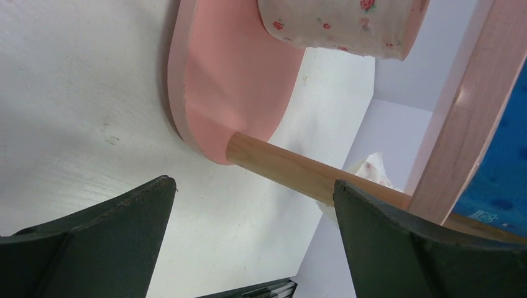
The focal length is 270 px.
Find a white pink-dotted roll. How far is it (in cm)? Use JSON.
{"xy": [335, 25], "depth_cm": 19.6}
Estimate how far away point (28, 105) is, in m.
0.14
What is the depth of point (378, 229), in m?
0.09
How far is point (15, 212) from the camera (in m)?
0.15
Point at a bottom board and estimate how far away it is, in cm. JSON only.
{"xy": [230, 81], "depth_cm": 22.3}
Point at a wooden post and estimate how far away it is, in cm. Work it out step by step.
Pixel: (279, 168)
Edges: (310, 197), (323, 163)
Size in the image = √((323 − 310)² + (197 − 163)²) = 36 px
Physical size ≈ 2.8 cm
Depth = focal length × physical size ÷ size in the image = 270 × 2.8 ÷ 36 = 21.0 cm
